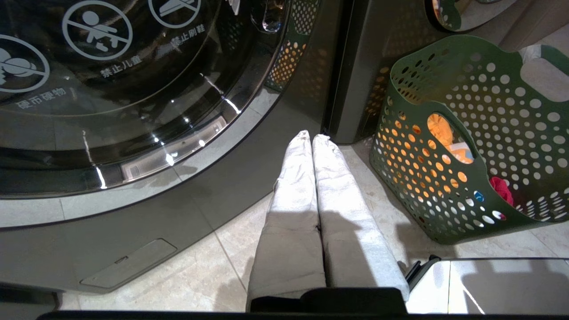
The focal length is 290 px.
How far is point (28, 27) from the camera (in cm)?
22.8
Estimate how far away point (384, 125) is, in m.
0.64
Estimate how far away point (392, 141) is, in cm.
64.2
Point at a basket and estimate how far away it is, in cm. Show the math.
Pixel: (445, 196)
Edges: (468, 35), (468, 238)
Size in the image = 238 - 35 = 203 px
Physical size ≈ 43.3 cm
Distance = focal length × physical size / size in the image = 290 × 43.3 / 203 = 61.9 cm
